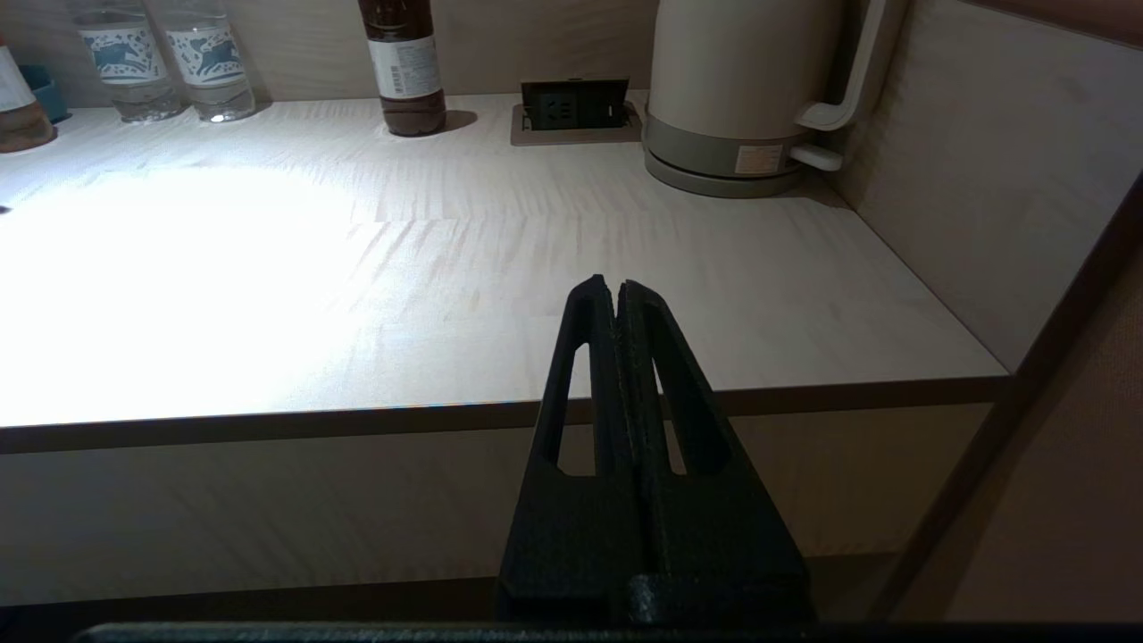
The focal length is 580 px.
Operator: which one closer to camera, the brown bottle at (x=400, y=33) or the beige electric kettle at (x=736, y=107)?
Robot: The beige electric kettle
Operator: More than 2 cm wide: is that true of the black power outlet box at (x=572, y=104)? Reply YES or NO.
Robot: YES
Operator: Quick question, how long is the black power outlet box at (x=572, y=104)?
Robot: 10.3 cm
